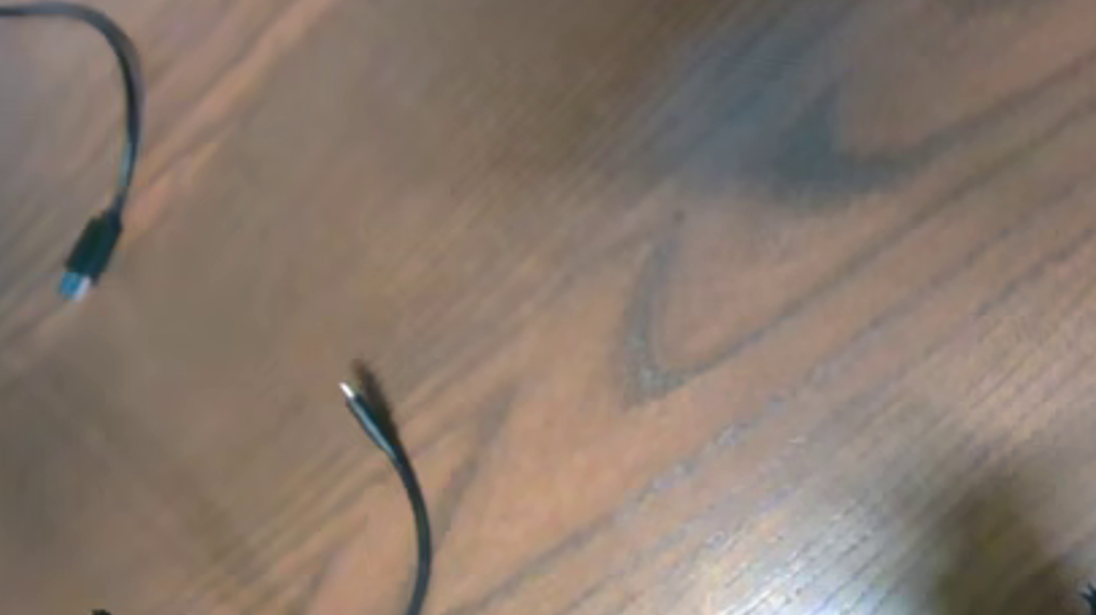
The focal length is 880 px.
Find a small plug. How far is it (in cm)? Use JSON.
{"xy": [87, 262], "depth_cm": 41.9}
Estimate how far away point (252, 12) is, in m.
0.390
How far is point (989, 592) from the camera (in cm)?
28.1
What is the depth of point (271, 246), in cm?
38.3
